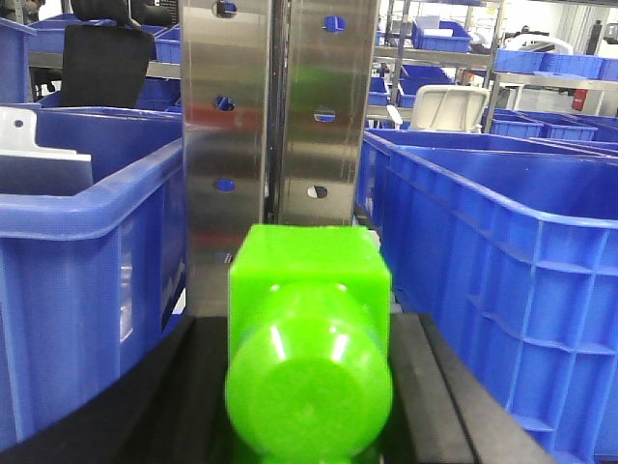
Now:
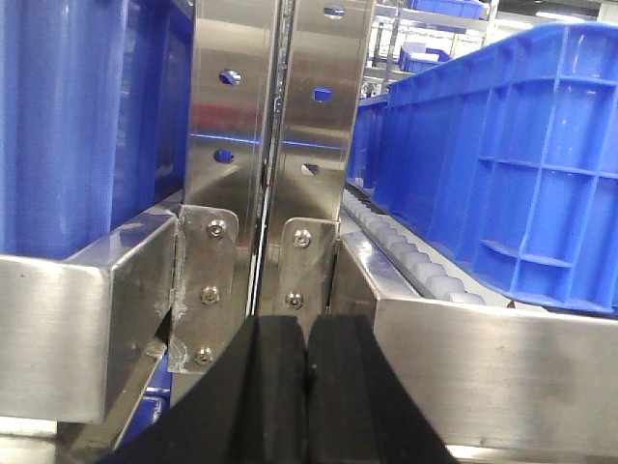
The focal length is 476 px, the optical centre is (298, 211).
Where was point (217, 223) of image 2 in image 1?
hidden
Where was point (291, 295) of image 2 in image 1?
hidden
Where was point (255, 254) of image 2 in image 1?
hidden
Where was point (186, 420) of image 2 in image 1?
on the gripper
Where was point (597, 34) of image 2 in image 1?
[574, 223]
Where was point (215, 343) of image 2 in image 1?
out of view
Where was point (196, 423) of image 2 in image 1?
on the gripper
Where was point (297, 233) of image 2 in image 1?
hidden
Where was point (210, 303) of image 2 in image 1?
hidden
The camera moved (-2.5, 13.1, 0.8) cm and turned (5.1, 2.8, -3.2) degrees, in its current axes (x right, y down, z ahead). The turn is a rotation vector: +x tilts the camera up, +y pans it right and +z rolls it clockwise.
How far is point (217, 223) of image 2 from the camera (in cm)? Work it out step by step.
Same point in image 1: hidden, so can't triangulate
Estimated depth ≈ 31.4 cm
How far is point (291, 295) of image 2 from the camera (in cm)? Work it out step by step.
Same point in image 1: hidden, so can't triangulate
Estimated depth ≈ 33.0 cm
